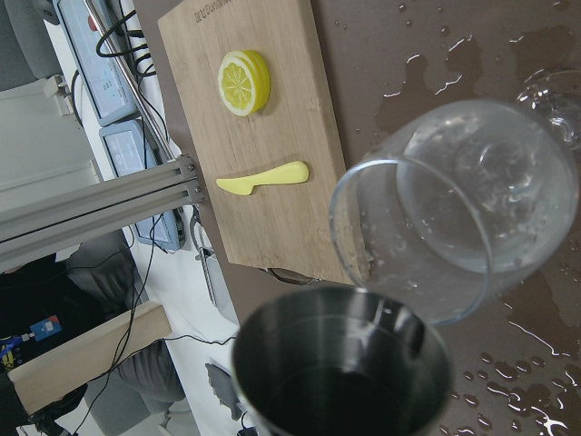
Input: please estimate depth for the surface at (223, 74)
Output: 434 millimeters
Input: Estimate the true distance between the surface at (223, 74) and the surface at (155, 36).
Output: 197 millimeters
Input: Depth check: is the surface at (288, 145) in front of the surface at (543, 360) from the camera's point of view? Answer yes or no.
Output: No
Input: Which is further into the scene, the surface at (361, 227) or the surface at (566, 291)?
Output: The surface at (566, 291)
Input: Of the surface at (64, 325) and the surface at (155, 36), which sits deeper in the scene?
Output: The surface at (64, 325)
Input: how far the surface at (566, 291) from the surface at (288, 145)
Output: 270 millimeters
Input: how far apart the surface at (64, 325) and the surface at (361, 227)
Output: 1484 millimeters
